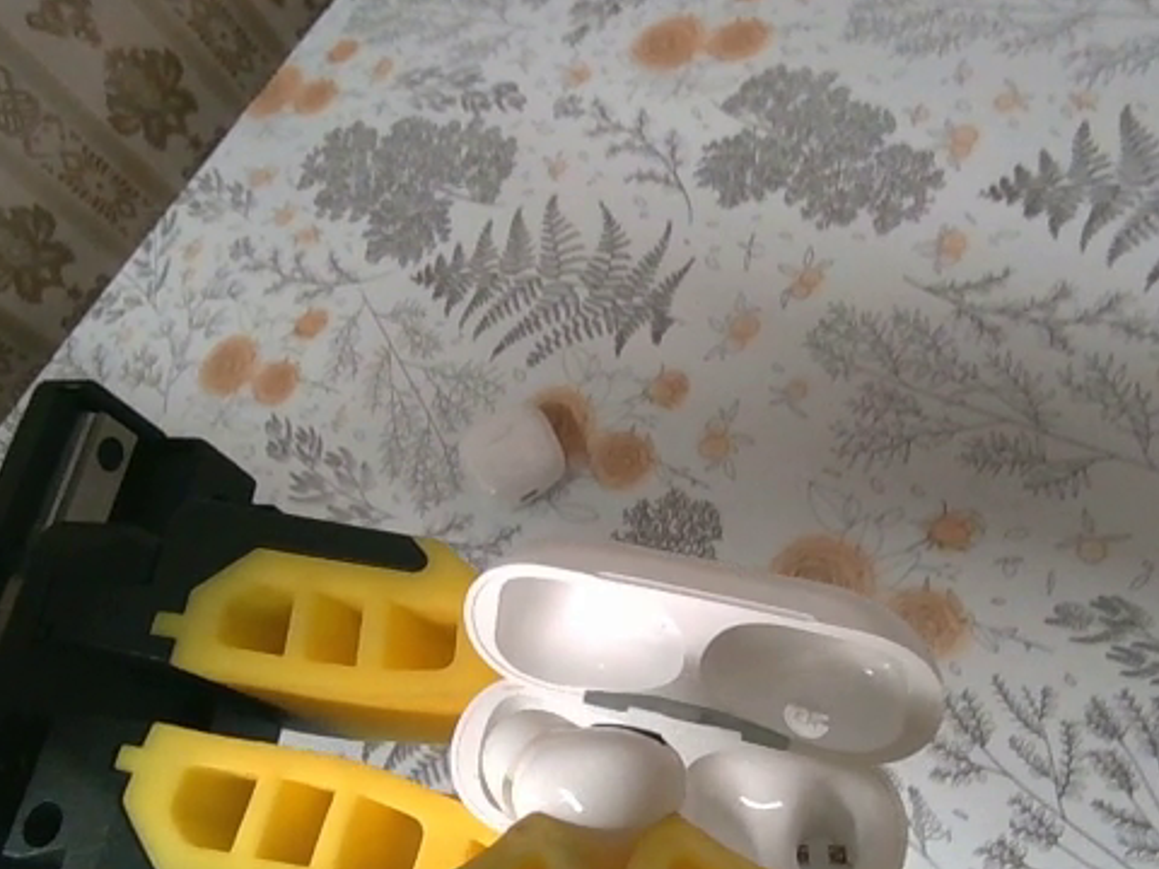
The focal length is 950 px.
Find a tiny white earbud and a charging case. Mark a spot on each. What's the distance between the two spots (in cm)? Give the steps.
Tiny white earbud: pixel (513, 452), depth ≈ 41.9 cm
Charging case: pixel (785, 686), depth ≈ 11.8 cm
Gap across the image ≈ 7.8 cm
Depth gap = 41.9 − 11.8 = 30.1 cm
Total distance = √(gap across the image² + depth gap²) = √(7.8² + 30.1²) = 31.1 cm
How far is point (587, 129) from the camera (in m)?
0.514
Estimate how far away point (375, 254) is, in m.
0.532
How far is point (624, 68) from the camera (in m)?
0.523
